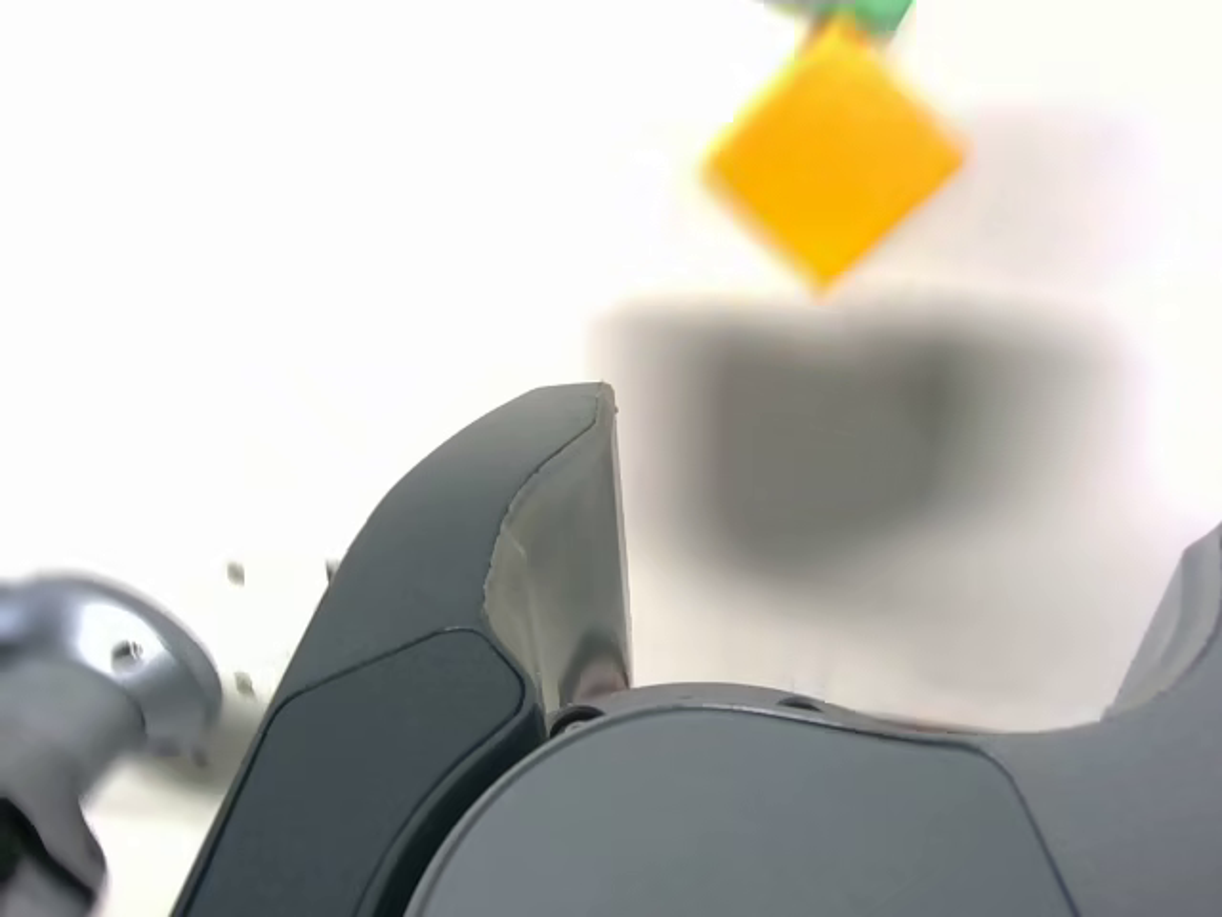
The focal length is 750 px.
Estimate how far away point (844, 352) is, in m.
0.219
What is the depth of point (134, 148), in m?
0.221
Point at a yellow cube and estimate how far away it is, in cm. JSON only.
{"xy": [837, 151], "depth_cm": 16.3}
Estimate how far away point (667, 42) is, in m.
0.186
